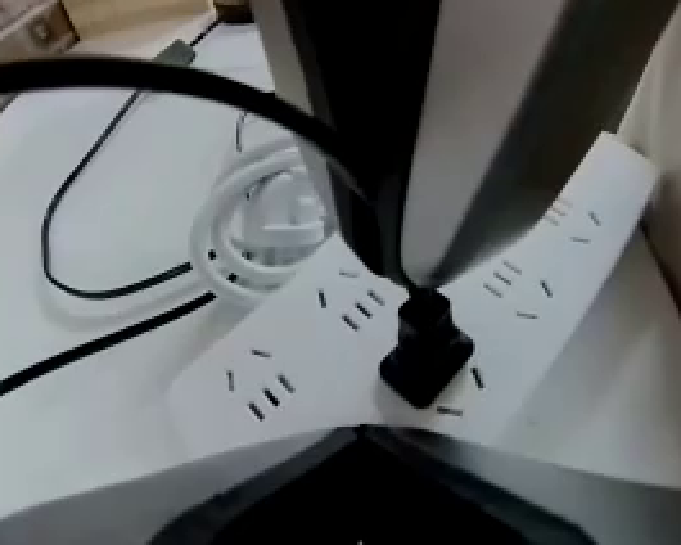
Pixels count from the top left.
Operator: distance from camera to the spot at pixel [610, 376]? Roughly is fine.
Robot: 131 millimetres
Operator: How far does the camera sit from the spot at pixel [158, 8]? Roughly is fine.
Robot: 440 millimetres
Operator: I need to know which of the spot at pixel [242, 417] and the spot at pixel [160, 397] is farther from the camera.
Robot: the spot at pixel [160, 397]
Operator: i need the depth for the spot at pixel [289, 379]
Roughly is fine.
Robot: 120 millimetres
